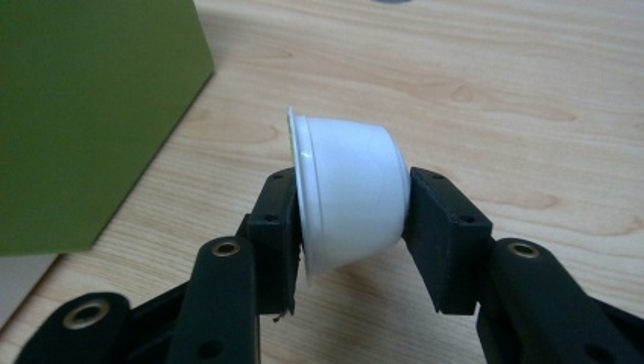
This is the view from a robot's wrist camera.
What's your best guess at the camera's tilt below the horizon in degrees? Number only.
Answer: 56
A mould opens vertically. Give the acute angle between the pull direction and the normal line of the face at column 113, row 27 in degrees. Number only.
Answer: 90
